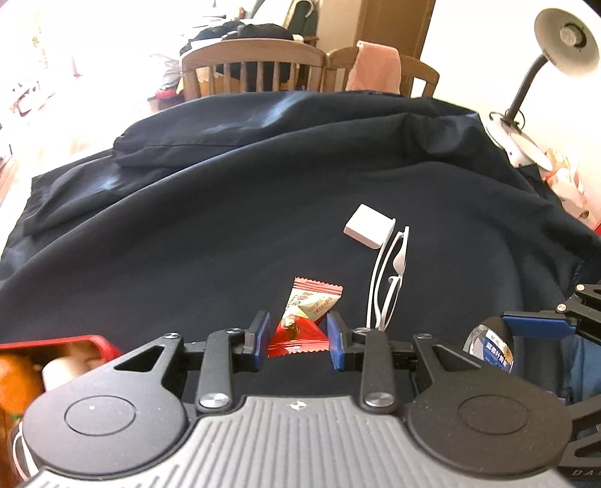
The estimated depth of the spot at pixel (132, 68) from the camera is 219cm.
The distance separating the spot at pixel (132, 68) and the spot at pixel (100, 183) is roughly 308cm.
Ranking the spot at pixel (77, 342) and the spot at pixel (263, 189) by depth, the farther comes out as the spot at pixel (263, 189).
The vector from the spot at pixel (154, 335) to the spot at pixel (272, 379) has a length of 11cm.
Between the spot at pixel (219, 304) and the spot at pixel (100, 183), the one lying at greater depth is the spot at pixel (100, 183).
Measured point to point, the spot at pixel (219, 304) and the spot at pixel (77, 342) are 12cm apart.
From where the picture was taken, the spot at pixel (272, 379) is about 20cm away.
